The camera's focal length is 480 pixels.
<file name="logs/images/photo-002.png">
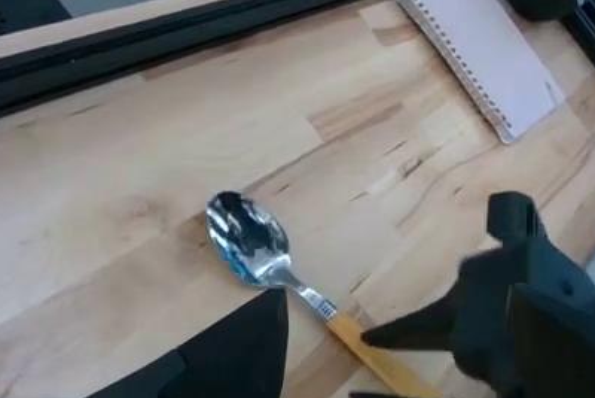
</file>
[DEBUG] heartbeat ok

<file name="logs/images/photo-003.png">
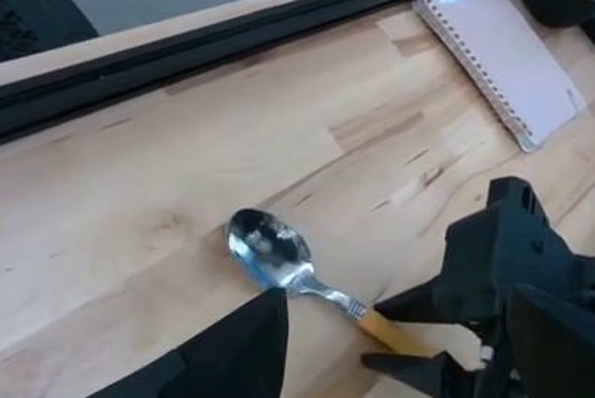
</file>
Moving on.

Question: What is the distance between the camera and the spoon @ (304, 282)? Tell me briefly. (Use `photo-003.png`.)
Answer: About 0.296 meters.

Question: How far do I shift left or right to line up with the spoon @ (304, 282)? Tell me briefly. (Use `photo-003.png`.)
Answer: Approximately 0.041 meters left.

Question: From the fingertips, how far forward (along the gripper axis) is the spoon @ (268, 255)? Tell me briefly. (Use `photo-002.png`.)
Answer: 0.170 meters forward.

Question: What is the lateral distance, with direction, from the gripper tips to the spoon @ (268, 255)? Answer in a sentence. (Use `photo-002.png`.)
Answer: That's 0.062 meters left.

